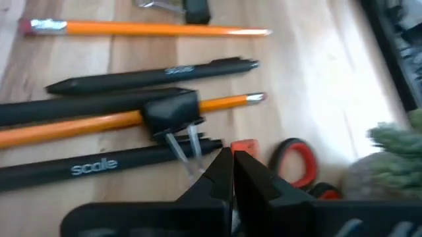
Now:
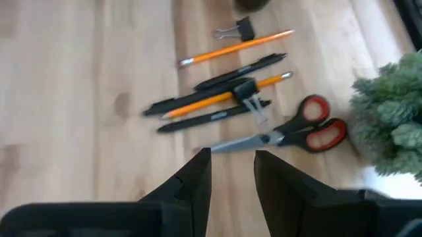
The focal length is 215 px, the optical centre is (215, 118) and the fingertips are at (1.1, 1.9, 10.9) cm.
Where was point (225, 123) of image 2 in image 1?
[112, 184]
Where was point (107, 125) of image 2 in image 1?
out of view
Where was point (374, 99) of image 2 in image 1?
out of view
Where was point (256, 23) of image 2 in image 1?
[215, 2]
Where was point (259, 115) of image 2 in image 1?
[195, 171]
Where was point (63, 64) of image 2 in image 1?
out of view
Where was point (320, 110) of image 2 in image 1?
[303, 166]
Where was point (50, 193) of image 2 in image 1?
out of view
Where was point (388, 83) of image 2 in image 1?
out of view
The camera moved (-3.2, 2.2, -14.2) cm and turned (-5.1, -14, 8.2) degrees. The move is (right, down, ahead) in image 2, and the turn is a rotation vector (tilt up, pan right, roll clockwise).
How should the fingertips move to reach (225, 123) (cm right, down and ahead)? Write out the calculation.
In image 1: (112, 184)
Lens distortion: small
Without the rotation = (112, 184) rotated by (5.1, 14, -8.2) degrees = (180, 169)
Parallax in y = 169 - 123 = 46 px
Pixels from centre = 169 - 118 = 51 px
Depth = (focal length * move down - pixels from centre * move ahead) / parallax = (215 * 2.2 - 51 * (-14.2)) / 46 = (473 - (-724.2)) / 46 = 1197.2 / 46 = 26.0 cm
Right of the camera = (x - centre x) * depth / focal length = (225 - 215) * 26.0 / 215 = 1.2 cm
Down from the camera = (y - centre y) * depth / focal length = (123 - 118) * 26.0 / 215 = 0.6 cm
Offset = (right, down, depth) - fingertips = (1.2, 0.6, 26.0) - (1.1, 1.9, 10.9) = (0.1, -1.3, 15.1) cm
Is that point where the fingertips would close? no
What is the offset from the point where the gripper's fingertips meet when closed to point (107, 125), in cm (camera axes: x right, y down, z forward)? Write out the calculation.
In image 1: out of view, so can't triangulate
Depth by eye ≈ 23.3 cm
Right of the camera = (x - centre x) * depth / focal length = (107 - 215) * 23.3 / 215 = -11.7 cm
Down from the camera = (y - centre y) * depth / focal length = (125 - 118) * 23.3 / 215 = 0.8 cm
Offset = (right, down, depth) - fingertips = (-11.7, 0.8, 23.3) - (1.1, 1.9, 10.9) = (-12.8, -1.1, 12.4) cm
Is that point where the fingertips would close? no
